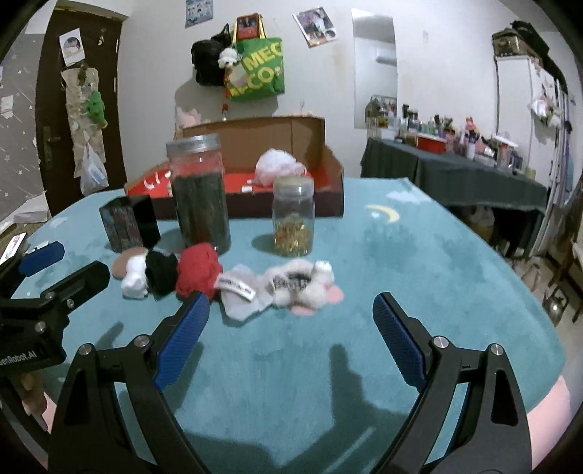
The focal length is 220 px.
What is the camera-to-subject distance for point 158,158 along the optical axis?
1.409 meters

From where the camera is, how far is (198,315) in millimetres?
99

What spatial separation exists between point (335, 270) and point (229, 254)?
0.116m

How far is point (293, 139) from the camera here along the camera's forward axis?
1.651ft

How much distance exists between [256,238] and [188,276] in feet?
0.375

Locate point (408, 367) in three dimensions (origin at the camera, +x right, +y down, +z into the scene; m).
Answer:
(0.045, 0.051, 0.065)

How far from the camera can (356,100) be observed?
1.199m

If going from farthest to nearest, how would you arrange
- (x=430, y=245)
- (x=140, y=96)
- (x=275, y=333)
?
(x=140, y=96) → (x=430, y=245) → (x=275, y=333)

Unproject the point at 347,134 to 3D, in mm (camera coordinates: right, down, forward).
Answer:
(368, -625, 1315)

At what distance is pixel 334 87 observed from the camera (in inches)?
45.97

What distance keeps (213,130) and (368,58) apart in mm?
1226

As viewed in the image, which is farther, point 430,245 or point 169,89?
point 169,89

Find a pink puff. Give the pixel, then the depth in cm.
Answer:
(278,165), 41.7 cm

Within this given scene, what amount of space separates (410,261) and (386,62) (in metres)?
1.485

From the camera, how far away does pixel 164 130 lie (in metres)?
1.308

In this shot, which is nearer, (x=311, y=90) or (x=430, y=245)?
(x=430, y=245)

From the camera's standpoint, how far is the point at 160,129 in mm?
1304

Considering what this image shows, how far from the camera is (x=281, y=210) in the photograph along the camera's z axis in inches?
8.50
